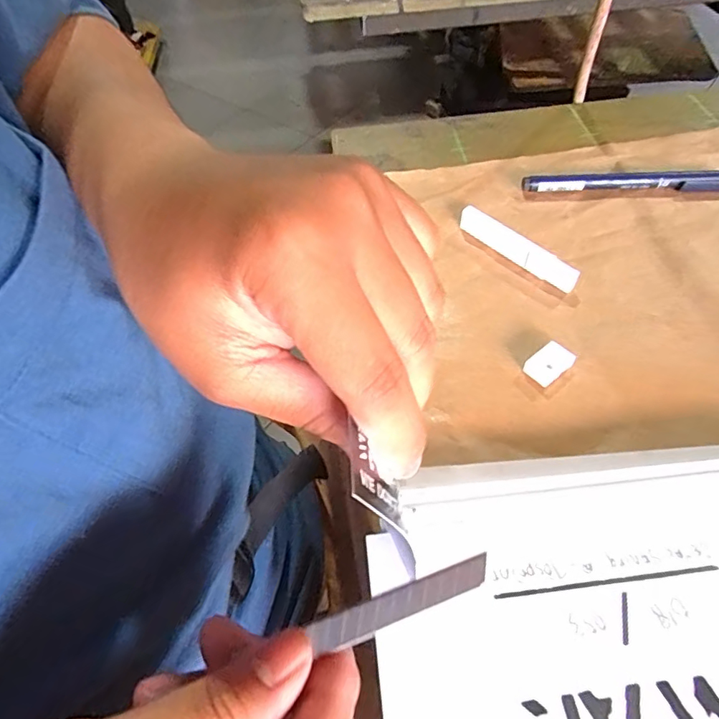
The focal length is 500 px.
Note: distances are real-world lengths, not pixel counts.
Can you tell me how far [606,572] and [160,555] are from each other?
0.169 metres

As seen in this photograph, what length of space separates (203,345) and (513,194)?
0.291 meters

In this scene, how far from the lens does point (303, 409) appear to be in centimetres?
13.3

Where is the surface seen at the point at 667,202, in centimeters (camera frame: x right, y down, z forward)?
(21.3, -10.9, 33.4)

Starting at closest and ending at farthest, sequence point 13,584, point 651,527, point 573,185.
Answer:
point 13,584
point 651,527
point 573,185

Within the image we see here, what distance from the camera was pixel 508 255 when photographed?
0.308 meters

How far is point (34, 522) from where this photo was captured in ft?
0.504

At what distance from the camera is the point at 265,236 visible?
0.101 metres

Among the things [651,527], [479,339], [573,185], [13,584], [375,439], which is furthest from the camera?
[573,185]

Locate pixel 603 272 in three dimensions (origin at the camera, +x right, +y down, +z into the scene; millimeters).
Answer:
(150, -54, 299)

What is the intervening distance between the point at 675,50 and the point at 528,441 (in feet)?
6.486

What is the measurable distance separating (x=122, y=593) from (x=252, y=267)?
0.447ft

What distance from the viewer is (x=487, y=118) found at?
0.404 m

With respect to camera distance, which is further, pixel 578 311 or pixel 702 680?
pixel 578 311

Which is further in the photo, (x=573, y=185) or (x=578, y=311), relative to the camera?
(x=573, y=185)

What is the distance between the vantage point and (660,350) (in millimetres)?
265

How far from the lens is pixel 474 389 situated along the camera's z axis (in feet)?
0.832

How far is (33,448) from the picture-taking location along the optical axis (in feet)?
0.490

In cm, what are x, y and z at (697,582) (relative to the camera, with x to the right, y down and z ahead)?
(12.8, 8.4, 18.7)

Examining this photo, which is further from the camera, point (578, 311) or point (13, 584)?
point (578, 311)

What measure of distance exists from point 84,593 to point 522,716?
14.9 centimetres

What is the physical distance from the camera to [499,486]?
0.697 feet
